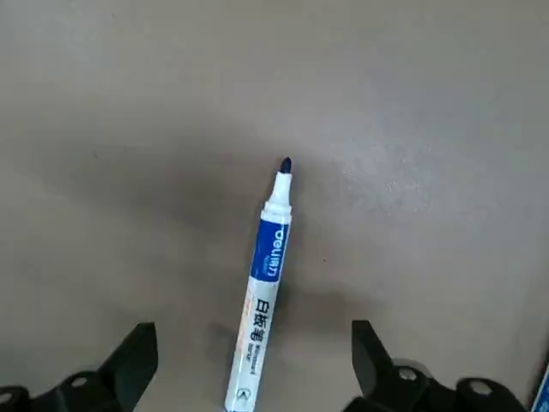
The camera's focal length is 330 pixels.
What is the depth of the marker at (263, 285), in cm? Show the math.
True span ≈ 1.5 cm
Edges: (248, 283), (278, 288)
Apparent span = √((278 - 248)² + (288 - 283)²) = 30 px
Distance from the camera = focal length · true span / apparent span = 330 · 1.5 / 30 = 16.5 cm
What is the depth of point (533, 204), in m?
0.16
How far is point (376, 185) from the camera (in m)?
0.16
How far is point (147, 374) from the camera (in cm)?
13.0
